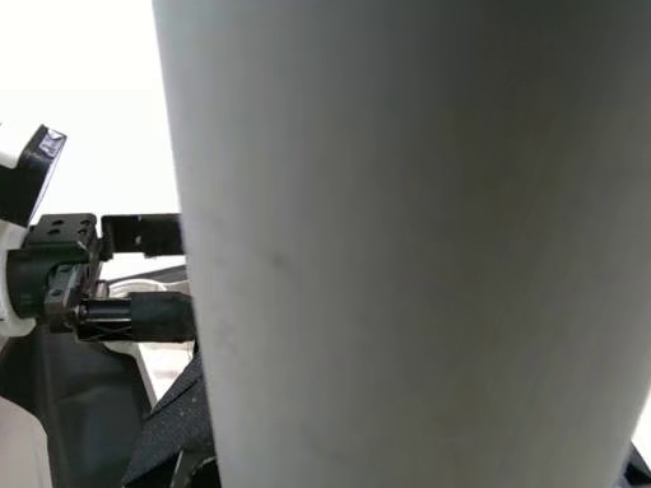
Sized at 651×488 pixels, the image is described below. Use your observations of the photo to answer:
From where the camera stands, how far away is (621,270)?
0.157ft

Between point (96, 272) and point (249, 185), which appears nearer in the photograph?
point (249, 185)

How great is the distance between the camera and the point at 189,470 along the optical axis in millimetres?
62

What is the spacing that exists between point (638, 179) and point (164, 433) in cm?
6.2

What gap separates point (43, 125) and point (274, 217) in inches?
9.01

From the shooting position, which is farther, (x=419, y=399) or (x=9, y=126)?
(x=9, y=126)

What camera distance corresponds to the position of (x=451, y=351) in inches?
1.94

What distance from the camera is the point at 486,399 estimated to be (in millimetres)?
51

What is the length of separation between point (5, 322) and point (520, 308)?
258mm

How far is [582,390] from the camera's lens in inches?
2.07

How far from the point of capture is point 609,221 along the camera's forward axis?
0.046 m

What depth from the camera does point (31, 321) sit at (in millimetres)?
254

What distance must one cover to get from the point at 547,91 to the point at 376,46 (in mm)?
14

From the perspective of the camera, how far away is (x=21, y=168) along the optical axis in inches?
8.78

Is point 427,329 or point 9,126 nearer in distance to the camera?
point 427,329

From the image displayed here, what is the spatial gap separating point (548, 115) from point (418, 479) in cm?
3.9

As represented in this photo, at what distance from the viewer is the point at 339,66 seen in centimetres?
4.2

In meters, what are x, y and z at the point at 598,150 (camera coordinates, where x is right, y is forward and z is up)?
(0.023, 0.043, 0.008)

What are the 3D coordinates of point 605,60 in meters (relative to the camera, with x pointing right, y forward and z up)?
(0.022, 0.041, 0.014)

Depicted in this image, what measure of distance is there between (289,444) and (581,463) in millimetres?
32

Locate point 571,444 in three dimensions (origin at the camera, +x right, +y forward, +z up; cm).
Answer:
(2.6, 5.6, -2.1)
